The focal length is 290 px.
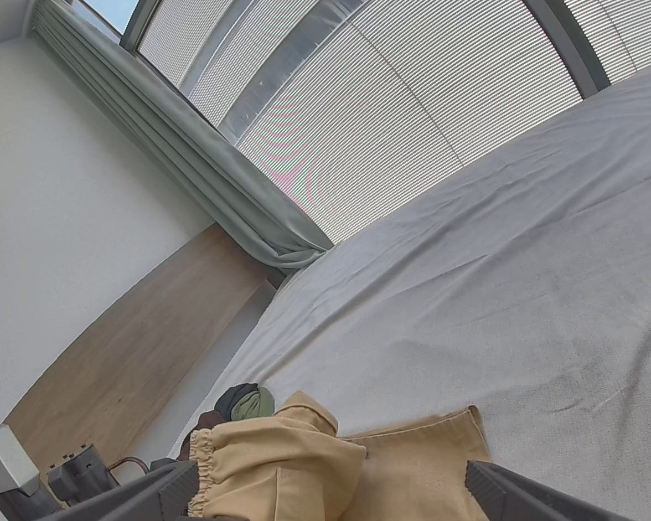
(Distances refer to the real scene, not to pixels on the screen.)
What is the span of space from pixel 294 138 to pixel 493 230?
101.8 cm

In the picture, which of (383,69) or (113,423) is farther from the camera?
(383,69)

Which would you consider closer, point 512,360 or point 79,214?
point 512,360

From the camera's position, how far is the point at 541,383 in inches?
8.11

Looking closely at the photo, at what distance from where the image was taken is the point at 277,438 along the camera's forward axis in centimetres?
17.7

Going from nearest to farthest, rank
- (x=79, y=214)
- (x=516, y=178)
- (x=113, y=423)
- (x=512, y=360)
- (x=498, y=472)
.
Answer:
1. (x=498, y=472)
2. (x=512, y=360)
3. (x=516, y=178)
4. (x=113, y=423)
5. (x=79, y=214)

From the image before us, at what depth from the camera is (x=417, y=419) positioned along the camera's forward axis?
0.27 m

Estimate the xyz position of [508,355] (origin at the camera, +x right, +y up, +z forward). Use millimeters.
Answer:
(197, -93, 260)

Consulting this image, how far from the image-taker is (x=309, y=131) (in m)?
1.23

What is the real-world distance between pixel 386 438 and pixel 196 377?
945 millimetres

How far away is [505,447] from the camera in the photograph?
0.18m

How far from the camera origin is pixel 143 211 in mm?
1229

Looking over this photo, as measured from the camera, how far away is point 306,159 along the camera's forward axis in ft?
4.26

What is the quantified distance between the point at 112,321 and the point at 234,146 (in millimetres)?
958

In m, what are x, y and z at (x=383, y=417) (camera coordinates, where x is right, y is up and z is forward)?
(0.073, -0.191, 0.313)

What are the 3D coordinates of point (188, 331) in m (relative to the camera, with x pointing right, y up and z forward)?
(-0.552, -0.266, 1.057)

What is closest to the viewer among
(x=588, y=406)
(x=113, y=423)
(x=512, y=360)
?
(x=588, y=406)

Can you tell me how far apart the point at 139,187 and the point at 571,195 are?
63.06 inches

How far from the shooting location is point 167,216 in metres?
1.31

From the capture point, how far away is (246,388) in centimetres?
59.9

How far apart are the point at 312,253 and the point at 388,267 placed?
2.619 feet

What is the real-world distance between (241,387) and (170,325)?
1.881ft
